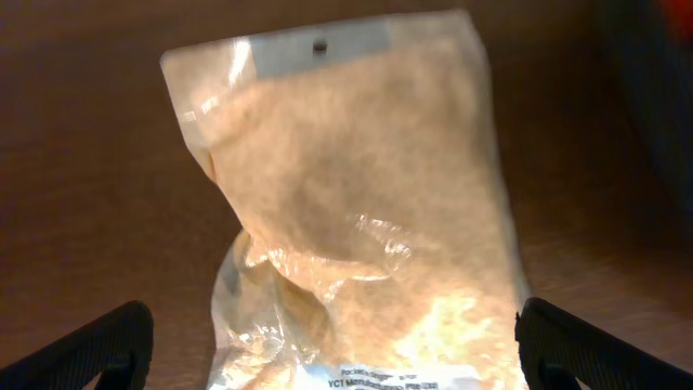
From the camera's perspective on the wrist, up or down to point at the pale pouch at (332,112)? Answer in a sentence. Nudge it up.
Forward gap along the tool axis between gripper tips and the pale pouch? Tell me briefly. 0.091 metres along the approach axis.
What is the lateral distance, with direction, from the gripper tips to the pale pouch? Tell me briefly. Maybe 0.006 metres left.
